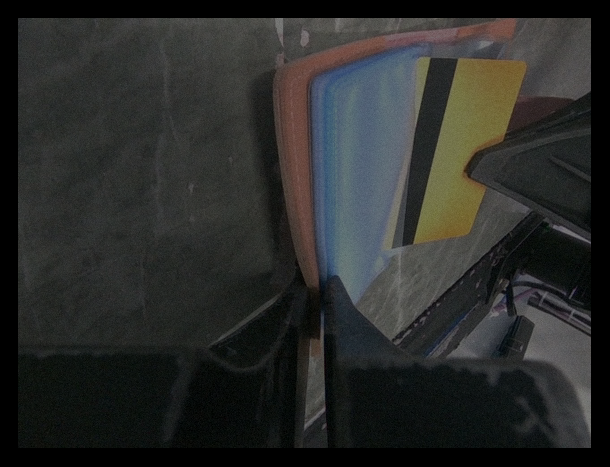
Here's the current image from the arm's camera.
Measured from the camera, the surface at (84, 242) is 9.2 cm away.
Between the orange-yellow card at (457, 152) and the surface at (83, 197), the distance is 14.1 cm.
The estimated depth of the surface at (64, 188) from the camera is 8.4 cm.
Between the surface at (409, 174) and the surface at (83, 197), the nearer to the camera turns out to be the surface at (83, 197).
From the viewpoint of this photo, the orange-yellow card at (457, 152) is 16.4 cm away.
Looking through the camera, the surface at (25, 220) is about 8.2 cm away.
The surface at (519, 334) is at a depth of 65.2 cm.
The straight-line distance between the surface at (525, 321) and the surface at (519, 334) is 2.7 cm.
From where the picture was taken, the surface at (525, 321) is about 65.9 cm away.
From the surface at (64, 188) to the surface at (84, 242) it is 1.4 cm.
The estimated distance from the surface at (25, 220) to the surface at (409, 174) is 13.2 cm.
